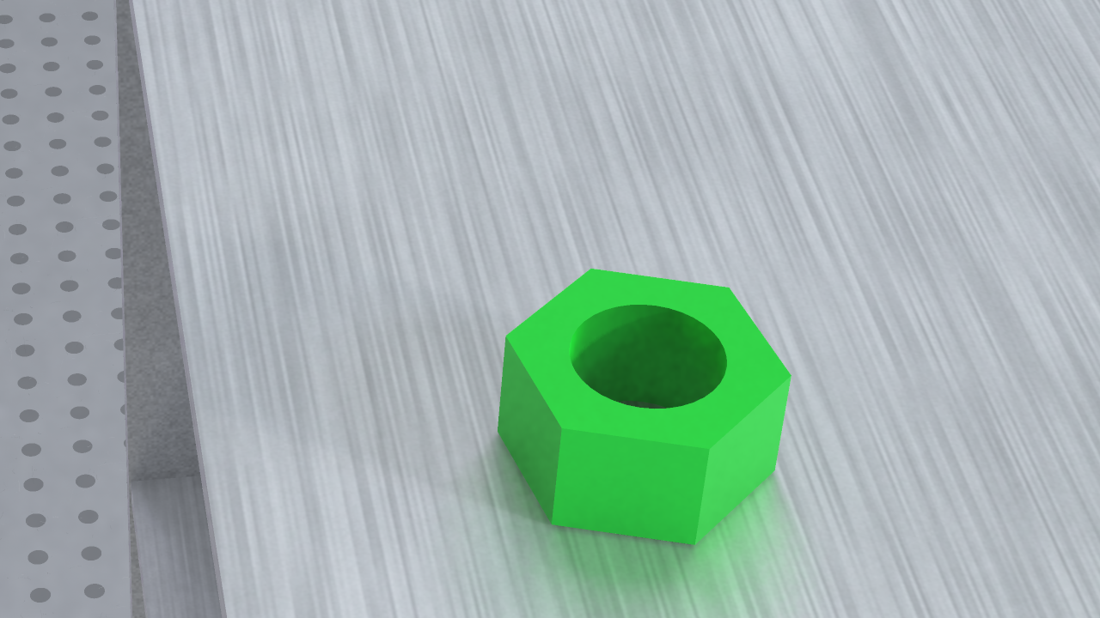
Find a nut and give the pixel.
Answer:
(632,448)

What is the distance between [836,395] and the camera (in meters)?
0.465

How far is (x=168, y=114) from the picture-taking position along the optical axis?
1.673 ft

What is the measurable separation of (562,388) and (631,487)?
0.018 meters

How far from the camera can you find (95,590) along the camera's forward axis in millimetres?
2192

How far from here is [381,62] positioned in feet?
1.730

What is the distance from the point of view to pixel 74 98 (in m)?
2.676

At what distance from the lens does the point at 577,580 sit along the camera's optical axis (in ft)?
1.405

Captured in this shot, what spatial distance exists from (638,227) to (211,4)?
0.100 metres

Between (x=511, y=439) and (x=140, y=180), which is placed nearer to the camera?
(x=511, y=439)

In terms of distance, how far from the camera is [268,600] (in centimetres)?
42.0

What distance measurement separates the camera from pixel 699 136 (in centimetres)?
51.7

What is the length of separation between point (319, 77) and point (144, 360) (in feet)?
0.475

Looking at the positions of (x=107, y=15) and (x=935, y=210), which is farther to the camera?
(x=107, y=15)

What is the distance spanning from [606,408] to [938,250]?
9.4cm

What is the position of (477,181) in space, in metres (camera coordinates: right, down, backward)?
(-0.013, -0.023, -0.502)

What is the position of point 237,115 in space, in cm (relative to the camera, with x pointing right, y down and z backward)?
(-5.6, -3.5, -51.1)

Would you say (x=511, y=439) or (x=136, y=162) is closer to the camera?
(x=511, y=439)
